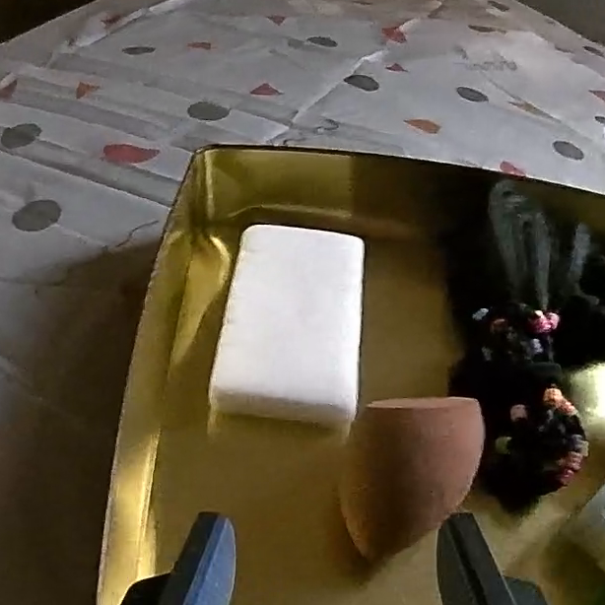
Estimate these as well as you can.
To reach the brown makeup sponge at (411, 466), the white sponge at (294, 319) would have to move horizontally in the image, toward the right.
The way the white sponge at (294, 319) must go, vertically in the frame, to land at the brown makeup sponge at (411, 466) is down.
